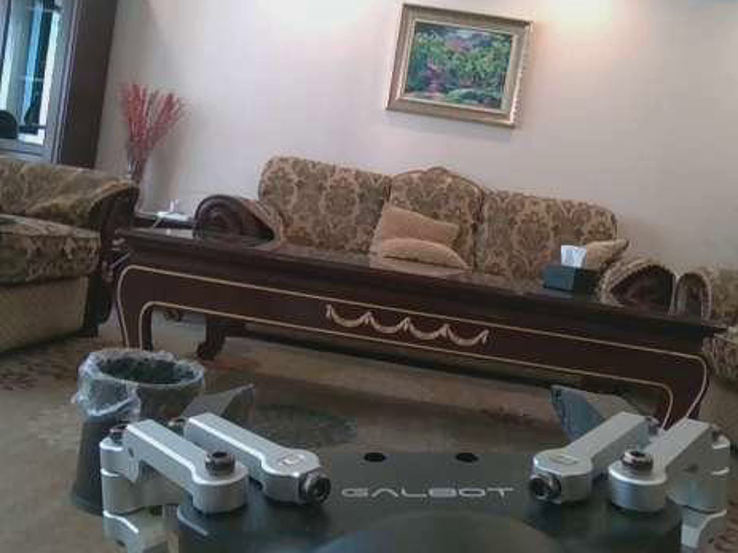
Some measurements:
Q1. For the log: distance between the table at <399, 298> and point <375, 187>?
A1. Estimated: 1962 mm.

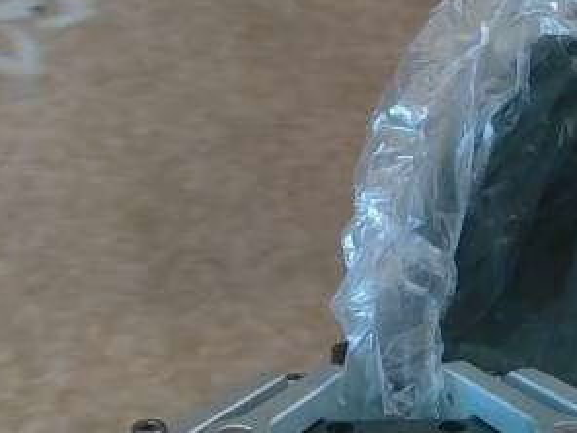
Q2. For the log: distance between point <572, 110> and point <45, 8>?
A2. Estimated: 440 mm.

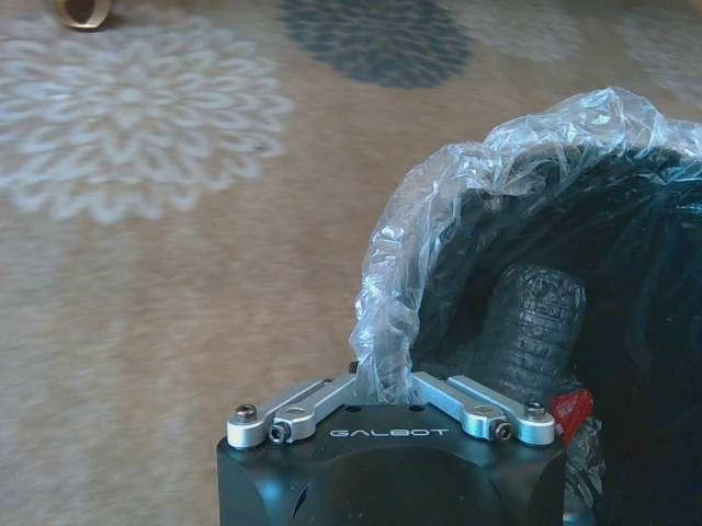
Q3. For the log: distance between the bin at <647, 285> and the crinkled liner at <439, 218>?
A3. Estimated: 138 mm.

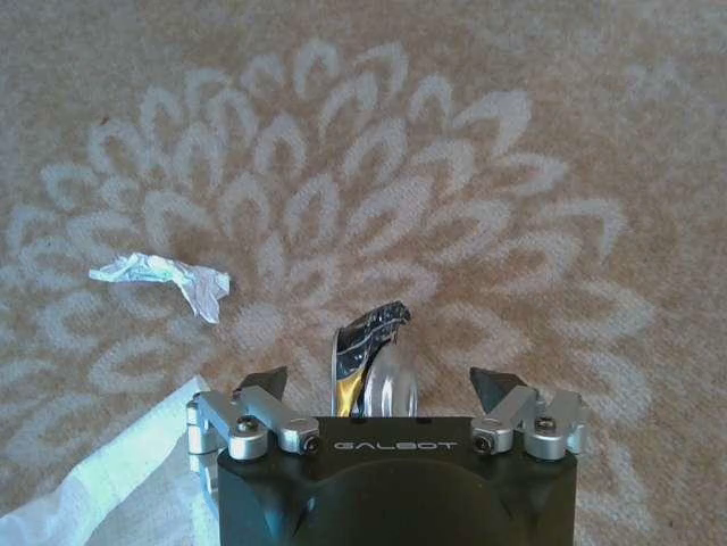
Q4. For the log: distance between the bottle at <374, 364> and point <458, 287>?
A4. Estimated: 87 mm.

